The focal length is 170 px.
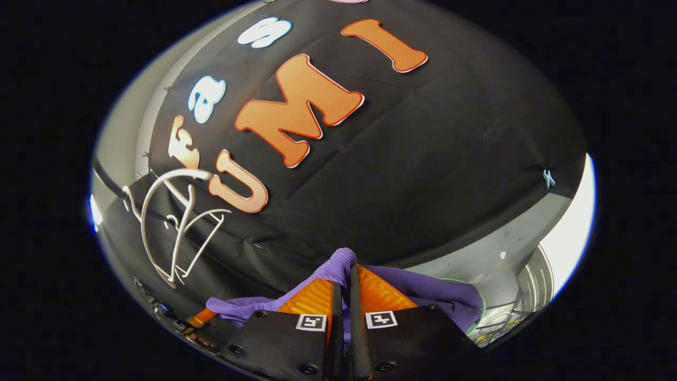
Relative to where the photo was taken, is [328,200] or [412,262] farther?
[412,262]

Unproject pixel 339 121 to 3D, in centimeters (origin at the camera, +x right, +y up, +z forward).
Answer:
(-0.3, 27.1, 50.6)

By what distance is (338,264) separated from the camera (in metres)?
0.124

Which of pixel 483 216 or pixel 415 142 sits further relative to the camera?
pixel 483 216

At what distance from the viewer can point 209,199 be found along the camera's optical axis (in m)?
0.662

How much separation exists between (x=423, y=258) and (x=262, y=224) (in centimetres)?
113.3

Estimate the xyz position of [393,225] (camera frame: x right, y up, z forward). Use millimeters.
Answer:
(266, -176, 800)

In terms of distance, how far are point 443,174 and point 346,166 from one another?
411 millimetres

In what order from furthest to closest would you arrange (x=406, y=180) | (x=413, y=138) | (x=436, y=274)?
(x=436, y=274) → (x=406, y=180) → (x=413, y=138)

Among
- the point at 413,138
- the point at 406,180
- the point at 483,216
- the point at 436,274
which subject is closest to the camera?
the point at 413,138

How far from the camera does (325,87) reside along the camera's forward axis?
43.3 cm

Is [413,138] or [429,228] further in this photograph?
[429,228]

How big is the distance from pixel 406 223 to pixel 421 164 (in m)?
0.357

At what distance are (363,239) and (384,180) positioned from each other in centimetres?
40.2

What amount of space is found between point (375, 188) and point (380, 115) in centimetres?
32.2

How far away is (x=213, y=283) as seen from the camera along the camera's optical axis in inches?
30.57

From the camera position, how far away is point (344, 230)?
813mm

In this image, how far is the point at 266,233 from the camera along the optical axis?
0.810 metres

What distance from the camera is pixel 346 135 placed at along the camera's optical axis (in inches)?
21.21

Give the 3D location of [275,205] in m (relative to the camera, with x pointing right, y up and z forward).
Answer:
(-0.290, -0.054, 0.721)

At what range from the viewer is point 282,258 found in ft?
2.974

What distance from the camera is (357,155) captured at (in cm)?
58.1

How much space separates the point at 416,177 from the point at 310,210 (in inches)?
18.84
